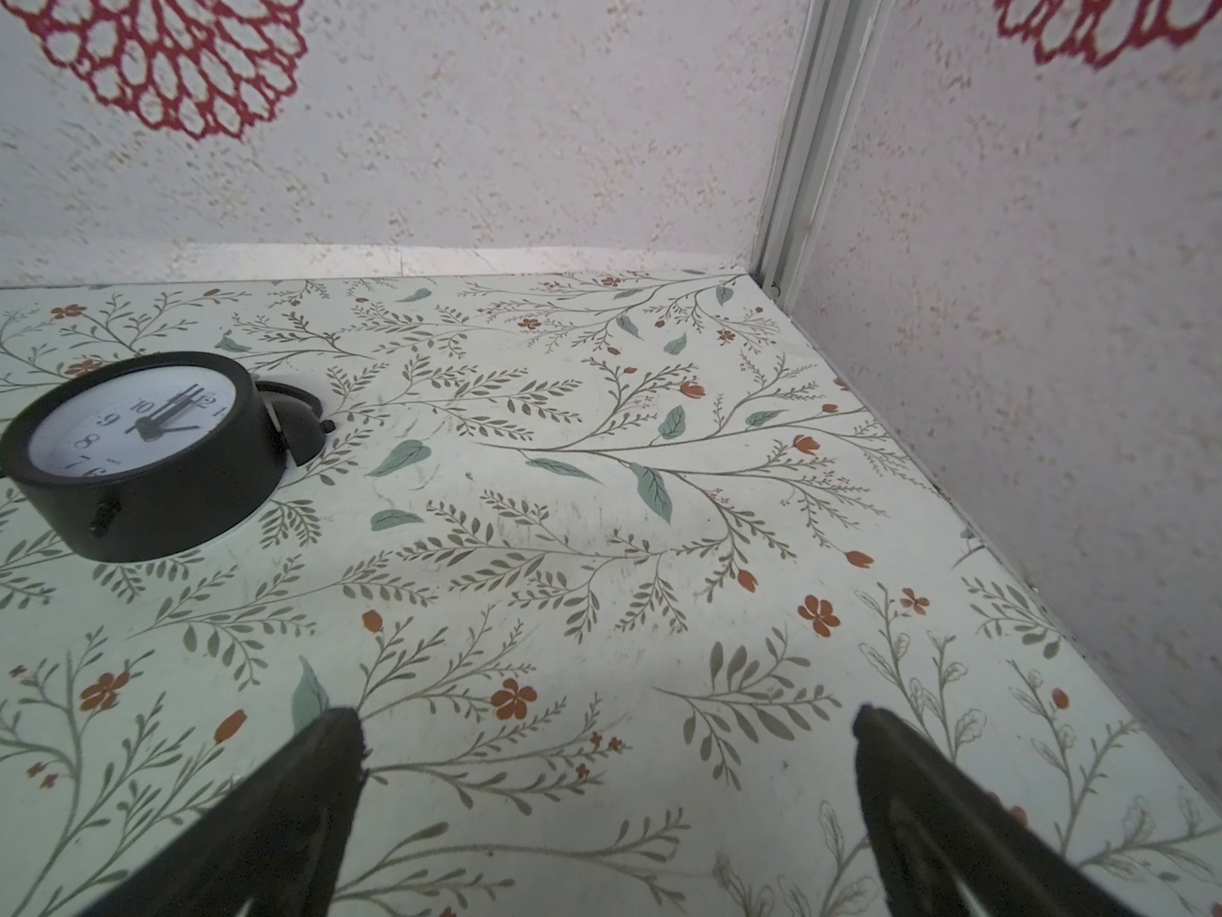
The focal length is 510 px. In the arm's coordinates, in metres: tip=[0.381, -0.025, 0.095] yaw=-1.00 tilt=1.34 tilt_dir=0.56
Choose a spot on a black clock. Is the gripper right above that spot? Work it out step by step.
Black clock: pixel (144, 475)
Spot straight below the gripper: (593, 873)
Offset right in the picture: about -0.172 m
Offset up in the picture: about 0.102 m
Picture right, in the arm's axes = (cos(yaw), sin(yaw)) = (cos(-1.00), sin(-1.00)) = (0.540, -0.841)
Picture up, in the arm's axes = (-sin(yaw), cos(yaw)) = (0.841, 0.540)
Move = offset right * picture right + offset up * picture up = -0.172 * (0.540, -0.841) + 0.102 * (0.841, 0.540) = (-0.007, 0.200) m
Target = tip + move = (0.381, -0.025) + (-0.007, 0.200) = (0.374, 0.175) m
Length of the move = sqrt((-0.007)^2 + 0.200^2) = 0.200 m
Lined up (within 0.02 m)? 0.200 >= 0.02, so no
